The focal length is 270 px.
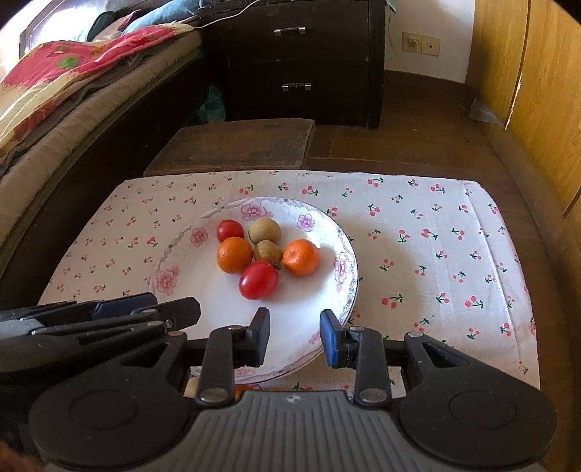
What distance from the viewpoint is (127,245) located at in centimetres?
30.5

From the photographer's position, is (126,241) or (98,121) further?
(98,121)

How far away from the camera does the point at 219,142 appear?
1.394 feet

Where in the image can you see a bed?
(65,94)

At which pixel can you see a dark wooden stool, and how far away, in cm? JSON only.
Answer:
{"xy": [236, 145], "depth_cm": 41.0}

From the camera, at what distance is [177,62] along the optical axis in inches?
22.53

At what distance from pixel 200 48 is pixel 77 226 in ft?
2.248

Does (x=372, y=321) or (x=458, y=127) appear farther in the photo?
(x=458, y=127)

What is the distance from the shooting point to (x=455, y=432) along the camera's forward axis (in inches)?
1.54

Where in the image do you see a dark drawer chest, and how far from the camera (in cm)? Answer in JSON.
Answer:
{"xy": [301, 58], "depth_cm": 67.7}

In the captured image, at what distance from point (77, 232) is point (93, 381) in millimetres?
454

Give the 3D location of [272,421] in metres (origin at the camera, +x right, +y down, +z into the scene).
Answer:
(-0.004, 0.036, 0.049)

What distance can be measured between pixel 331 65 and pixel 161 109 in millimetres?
515

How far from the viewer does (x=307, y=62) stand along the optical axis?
0.686m

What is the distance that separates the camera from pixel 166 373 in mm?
62

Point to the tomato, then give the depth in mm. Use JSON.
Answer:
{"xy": [259, 280], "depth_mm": 222}

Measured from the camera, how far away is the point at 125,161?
1.531 feet

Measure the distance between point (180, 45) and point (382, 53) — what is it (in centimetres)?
59.0

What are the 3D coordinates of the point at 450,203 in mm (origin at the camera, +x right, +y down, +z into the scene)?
(189, -59, 284)

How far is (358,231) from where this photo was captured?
278 mm

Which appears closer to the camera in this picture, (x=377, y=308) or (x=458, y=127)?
(x=377, y=308)

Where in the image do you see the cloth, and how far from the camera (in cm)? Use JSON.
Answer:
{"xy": [436, 254], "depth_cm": 24.6}
